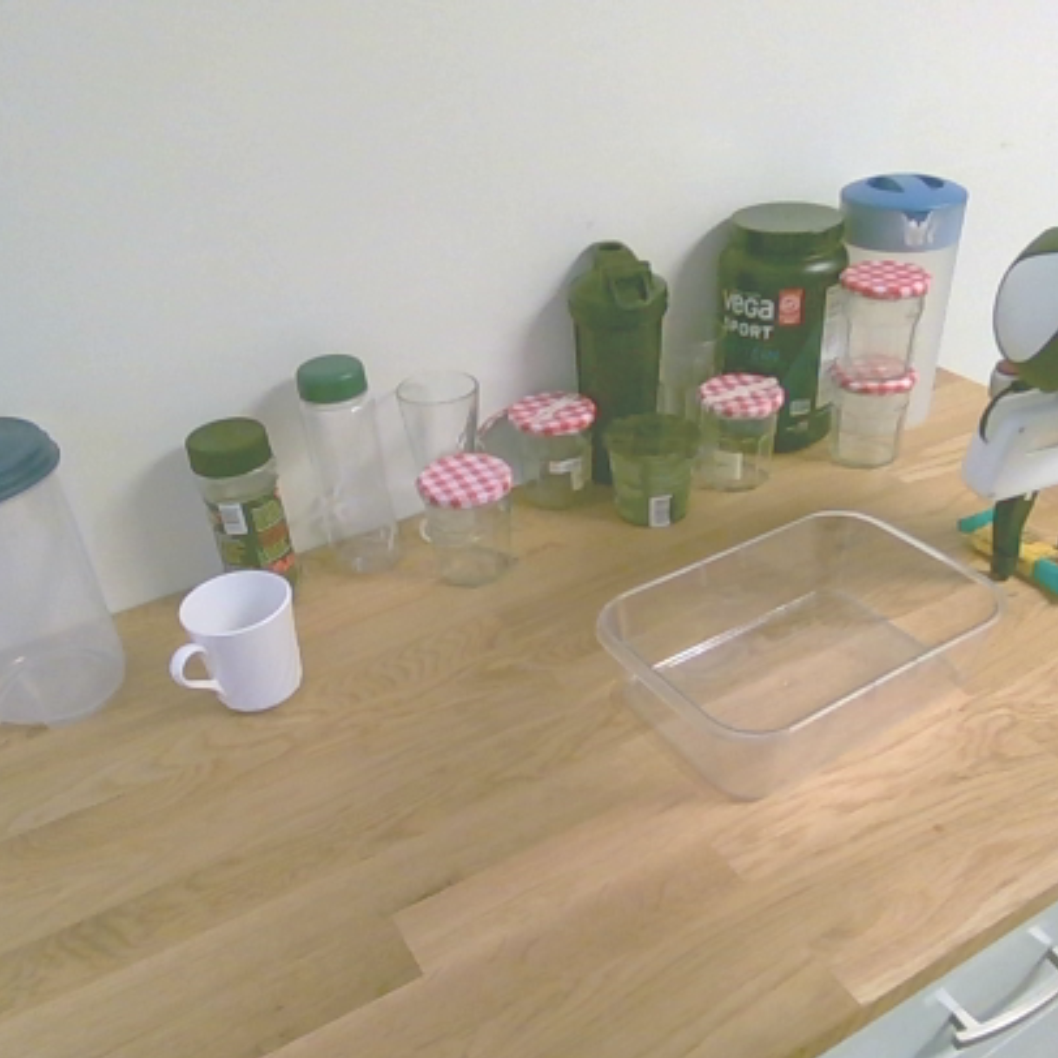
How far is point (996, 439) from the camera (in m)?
0.756
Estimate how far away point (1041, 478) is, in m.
0.790
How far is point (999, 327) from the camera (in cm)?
65.2
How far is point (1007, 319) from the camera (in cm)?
64.1
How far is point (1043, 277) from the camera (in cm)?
61.1
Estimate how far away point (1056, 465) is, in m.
0.787
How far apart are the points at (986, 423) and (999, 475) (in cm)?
4.3
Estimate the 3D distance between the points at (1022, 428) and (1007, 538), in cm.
11.8
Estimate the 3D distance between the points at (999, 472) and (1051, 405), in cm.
5.9
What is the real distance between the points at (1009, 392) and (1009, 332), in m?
0.114
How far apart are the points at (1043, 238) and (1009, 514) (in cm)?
25.6
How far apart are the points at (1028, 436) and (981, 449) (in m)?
0.033
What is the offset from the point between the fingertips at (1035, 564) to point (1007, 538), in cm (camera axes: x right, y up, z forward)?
-4.6, 1.9, -4.6
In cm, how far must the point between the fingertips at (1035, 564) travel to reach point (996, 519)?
7.6
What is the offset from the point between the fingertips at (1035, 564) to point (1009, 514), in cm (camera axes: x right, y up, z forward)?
-5.1, 3.6, -6.2
